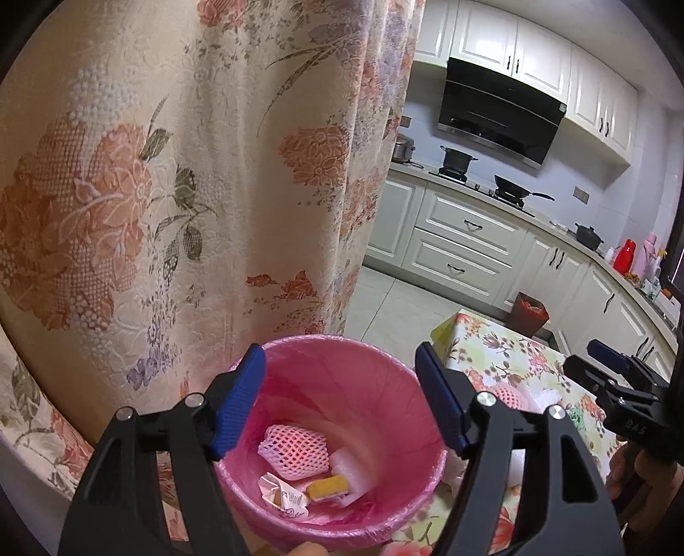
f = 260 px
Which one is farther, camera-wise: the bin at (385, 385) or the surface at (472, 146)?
It would be the surface at (472, 146).
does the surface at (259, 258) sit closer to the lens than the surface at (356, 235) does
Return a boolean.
true
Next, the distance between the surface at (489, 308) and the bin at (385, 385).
About 172.0 cm, straight-line.
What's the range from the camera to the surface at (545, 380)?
Somewhere near 40.7 cm.
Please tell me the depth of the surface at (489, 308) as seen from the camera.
170.2 cm from the camera.
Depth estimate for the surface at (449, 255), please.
Somewhere near 167.1 cm.
